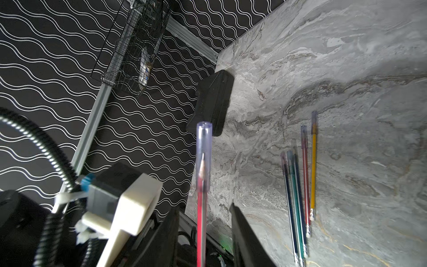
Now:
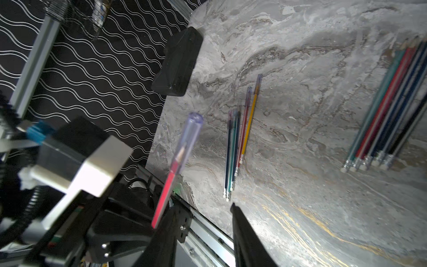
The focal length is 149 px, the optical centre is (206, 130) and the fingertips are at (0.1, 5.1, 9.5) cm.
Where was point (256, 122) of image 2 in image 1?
[323, 167]
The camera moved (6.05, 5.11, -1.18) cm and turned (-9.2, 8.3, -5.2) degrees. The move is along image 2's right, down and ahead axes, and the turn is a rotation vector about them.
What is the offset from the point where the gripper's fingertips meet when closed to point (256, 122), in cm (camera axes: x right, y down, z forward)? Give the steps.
Same point in image 1: (323, 167)
Lens distortion: small
Without the rotation = (323, 167) rotated by (9.2, -8.3, 5.2) degrees = (287, 148)
Disparity in x = 287 - 256 = 31 px
Pixels from centre = 287 - 206 = 81 px
Depth = (focal length × move right - pixels from centre × move ahead) / disparity = (149 × 6.05 - 81 × (-1.18)) / 31 = (901.45 - (-95.58)) / 31 = 997.03 / 31 = 32.2 cm
Right of the camera = (x - centre x) × depth / focal length = (256 - 206) × 32.2 / 149 = 10.8 cm
Down from the camera = (y - centre y) × depth / focal length = (122 - 130) × 32.2 / 149 = -1.7 cm
Offset = (right, down, depth) - fingertips = (10.8, -1.7, 32.2) - (0.1, 5.1, 9.5) = (10.7, -6.8, 22.7) cm
Is that point where the fingertips would close? no
